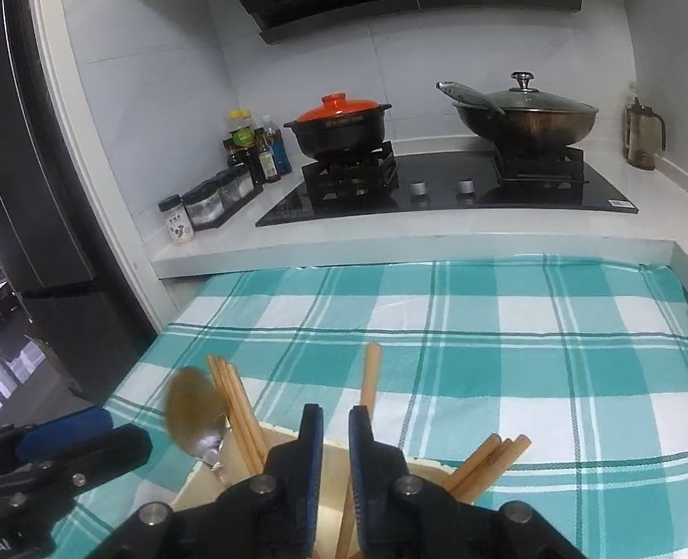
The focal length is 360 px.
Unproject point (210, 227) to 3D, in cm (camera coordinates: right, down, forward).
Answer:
(-30.9, -12.6, 78.9)

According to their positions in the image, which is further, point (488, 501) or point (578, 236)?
point (578, 236)

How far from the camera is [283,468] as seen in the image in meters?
0.080

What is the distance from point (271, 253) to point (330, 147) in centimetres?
28.5

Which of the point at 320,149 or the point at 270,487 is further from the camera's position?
the point at 320,149

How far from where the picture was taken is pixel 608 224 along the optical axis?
0.447 meters

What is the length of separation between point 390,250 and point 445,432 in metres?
0.314

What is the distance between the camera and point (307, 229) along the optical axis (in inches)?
25.15

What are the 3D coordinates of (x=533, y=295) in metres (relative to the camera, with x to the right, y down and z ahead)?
(0.254, 0.015, 0.430)

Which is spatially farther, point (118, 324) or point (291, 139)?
point (291, 139)

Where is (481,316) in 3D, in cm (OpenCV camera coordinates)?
(17.2, 4.3, 42.1)

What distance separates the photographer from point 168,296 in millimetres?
762

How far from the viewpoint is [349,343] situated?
43.4 cm

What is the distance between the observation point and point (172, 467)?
0.314 m

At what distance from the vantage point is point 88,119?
53.1 cm

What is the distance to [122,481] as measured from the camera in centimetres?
30.1

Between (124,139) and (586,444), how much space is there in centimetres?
92.2

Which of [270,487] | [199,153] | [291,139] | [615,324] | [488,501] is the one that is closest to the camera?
[270,487]

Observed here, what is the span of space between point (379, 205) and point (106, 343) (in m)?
0.887

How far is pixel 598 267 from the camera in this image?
0.436 meters

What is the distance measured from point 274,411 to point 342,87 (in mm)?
925

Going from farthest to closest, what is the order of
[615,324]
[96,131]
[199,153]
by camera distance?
[199,153]
[96,131]
[615,324]

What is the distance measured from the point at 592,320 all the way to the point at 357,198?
0.487 meters
